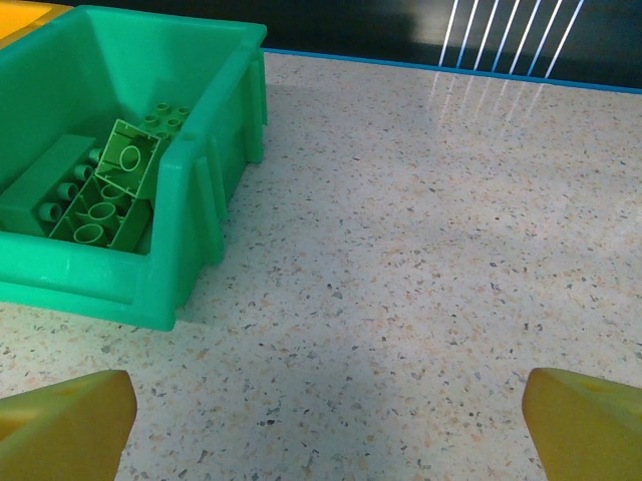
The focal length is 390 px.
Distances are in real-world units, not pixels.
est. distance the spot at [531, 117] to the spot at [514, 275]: 18.5 cm
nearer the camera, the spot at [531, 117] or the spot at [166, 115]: the spot at [166, 115]
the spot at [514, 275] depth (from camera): 21.5 cm
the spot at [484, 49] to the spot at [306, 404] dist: 39.2 cm
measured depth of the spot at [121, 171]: 19.8 cm
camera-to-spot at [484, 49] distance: 39.6 cm
